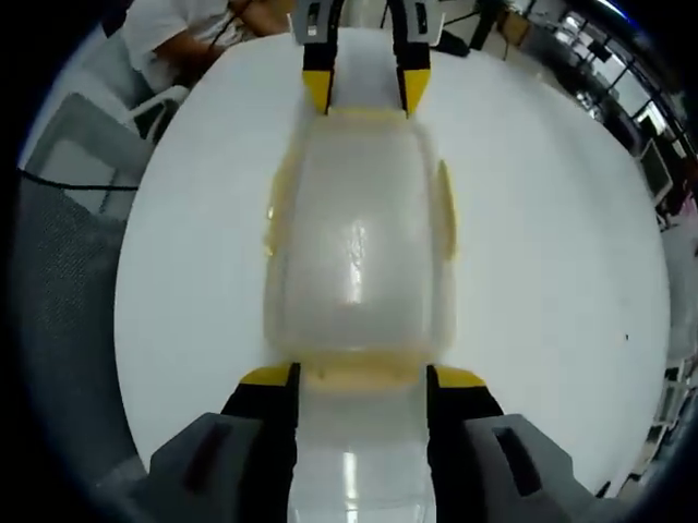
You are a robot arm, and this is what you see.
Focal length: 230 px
pixel x=452, y=156 distance from lens	158 millimetres
pixel x=549, y=324 camera range	130 millimetres
camera range to pixel x=445, y=323	129 millimetres
pixel x=442, y=333 depth value	127 millimetres
further back: pixel x=276, y=384 or pixel x=448, y=182	Pixel x=448, y=182
depth to pixel x=520, y=341	127 millimetres
